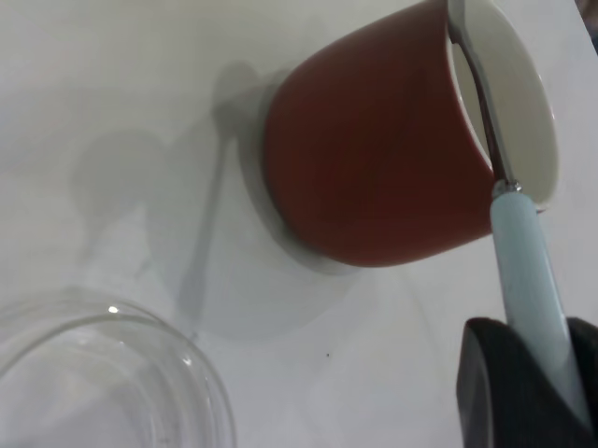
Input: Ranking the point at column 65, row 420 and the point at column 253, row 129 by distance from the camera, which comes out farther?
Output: the point at column 253, row 129
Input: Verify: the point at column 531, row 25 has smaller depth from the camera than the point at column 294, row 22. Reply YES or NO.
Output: NO
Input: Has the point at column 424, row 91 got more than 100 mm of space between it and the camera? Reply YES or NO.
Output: YES
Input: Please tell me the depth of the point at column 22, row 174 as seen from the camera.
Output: 162 mm
